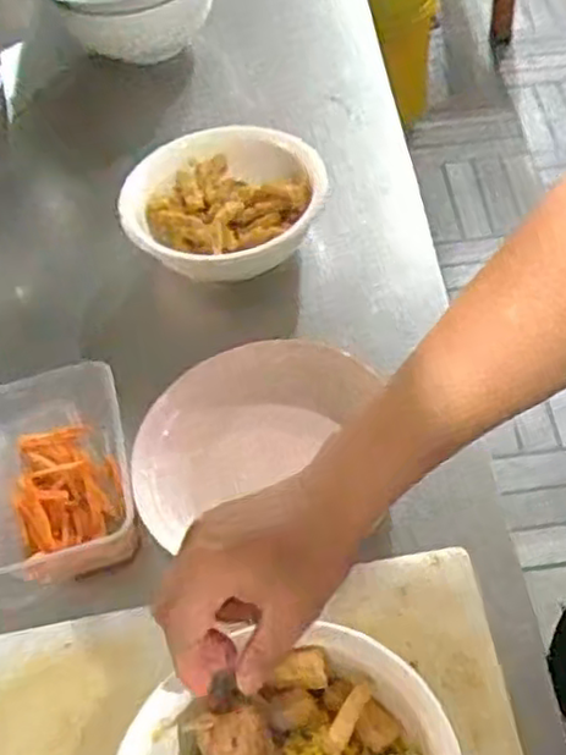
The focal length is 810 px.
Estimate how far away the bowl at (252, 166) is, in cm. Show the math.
Edge pixels: (116, 205), (324, 203)
Real size: about 21.4 cm
Size in pixels = sqrt((324 - 116)^2 + (205 - 203)^2) = 208 px
Depth = focal length * real size / size in pixels = 810 * 21.4 / 208 = 83.3 cm
